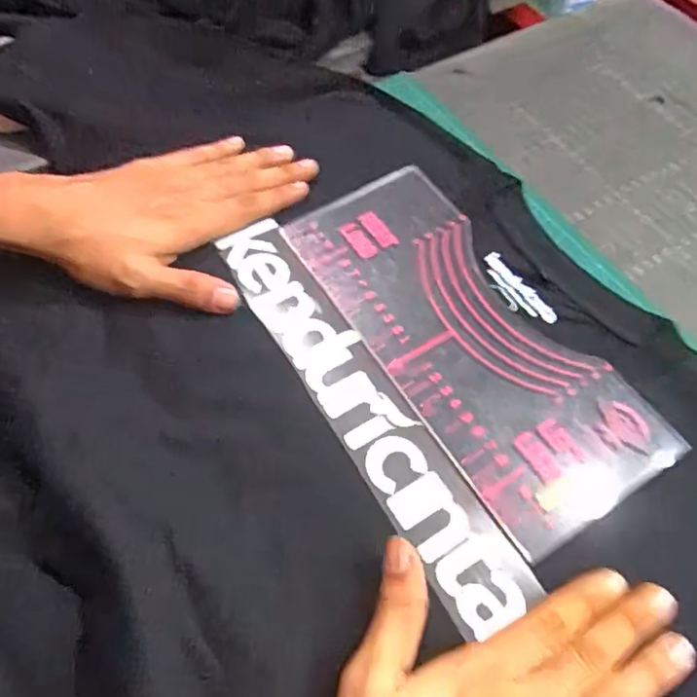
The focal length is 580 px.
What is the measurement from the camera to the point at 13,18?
0.495m

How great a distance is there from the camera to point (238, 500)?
1.020 ft

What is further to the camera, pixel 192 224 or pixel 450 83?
pixel 450 83

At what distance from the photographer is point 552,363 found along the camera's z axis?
351 mm

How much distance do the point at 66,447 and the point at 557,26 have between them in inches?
21.17

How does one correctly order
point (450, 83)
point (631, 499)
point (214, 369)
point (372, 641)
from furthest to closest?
point (450, 83) > point (214, 369) > point (631, 499) > point (372, 641)

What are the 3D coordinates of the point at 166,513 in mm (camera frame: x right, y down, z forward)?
(-95, 86, 303)

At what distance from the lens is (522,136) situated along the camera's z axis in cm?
46.2

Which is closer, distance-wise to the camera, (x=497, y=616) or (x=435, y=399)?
(x=497, y=616)

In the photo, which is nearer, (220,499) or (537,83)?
(220,499)

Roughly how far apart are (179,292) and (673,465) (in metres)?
0.299

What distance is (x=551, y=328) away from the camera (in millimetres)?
365

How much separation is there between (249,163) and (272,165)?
16 mm

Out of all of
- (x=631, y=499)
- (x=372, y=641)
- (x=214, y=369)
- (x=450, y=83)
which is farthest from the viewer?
(x=450, y=83)

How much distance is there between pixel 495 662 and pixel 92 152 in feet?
1.455

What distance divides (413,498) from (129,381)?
177mm

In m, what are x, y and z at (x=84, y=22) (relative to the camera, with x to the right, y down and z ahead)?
(-0.233, -0.287, 0.513)

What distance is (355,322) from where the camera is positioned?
0.365 meters

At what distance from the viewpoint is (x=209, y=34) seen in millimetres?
520

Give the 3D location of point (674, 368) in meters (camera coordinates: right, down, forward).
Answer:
(0.195, 0.012, 0.347)

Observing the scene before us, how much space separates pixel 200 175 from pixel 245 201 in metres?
0.037

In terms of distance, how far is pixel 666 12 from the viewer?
0.527 meters

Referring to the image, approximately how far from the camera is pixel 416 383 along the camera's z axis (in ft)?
1.122
